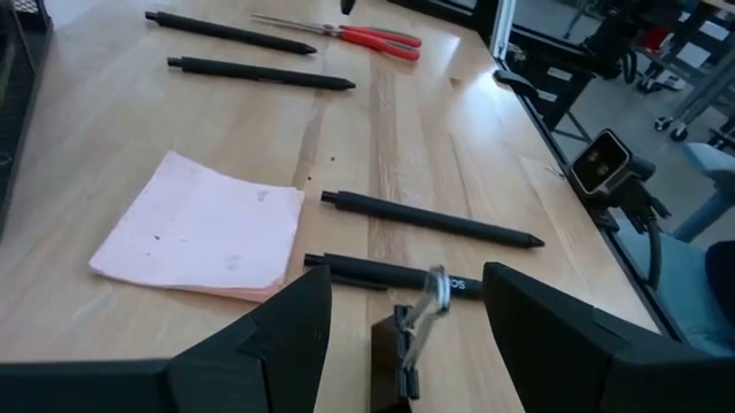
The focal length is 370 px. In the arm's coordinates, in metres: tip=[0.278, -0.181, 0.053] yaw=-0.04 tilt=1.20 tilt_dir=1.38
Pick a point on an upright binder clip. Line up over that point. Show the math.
Upright binder clip: pixel (415, 337)
Spot straight below the gripper: (341, 366)
Gap right in the picture ≈ 0.011 m
Gap up in the picture ≈ -0.009 m (measured in the arm's xy plane; from this camera angle, the point appears above the landing spot)
Picture right, in the arm's axes = (cos(yaw), sin(yaw)) = (cos(-0.04), sin(-0.04)) = (0.999, -0.040)
Picture up, in the arm's axes = (-sin(yaw), cos(yaw)) = (0.040, 0.999)
Move = gap right · picture right + gap up · picture up = 0.011 · (0.999, -0.040) + (-0.009) · (0.040, 0.999) = (0.011, -0.009) m
New position = tip + move = (0.278, -0.181) + (0.011, -0.009) = (0.289, -0.190) m
Length of the move = √(0.011² + (-0.009)²) = 0.014 m
Lined up before the move (within 0.02 m)? 0.014 < 0.02, so yes
